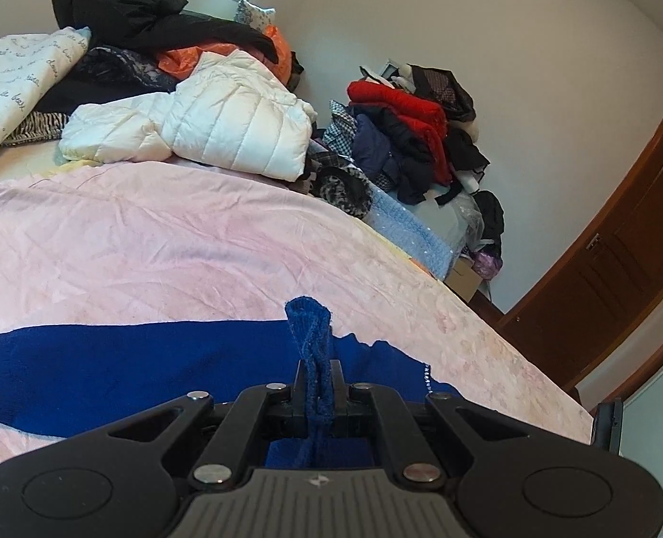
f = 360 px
The white puffer jacket at (227, 119) — depth? Give it in centimetres. 58.6 cm
I'd like the distance from the camera to the surface at (63, 470). Give it in centimetres. 4.6 cm
Going by depth from the camera, is the surface at (544, 336) the nearer one relative to the brown door at (623, 252)? no
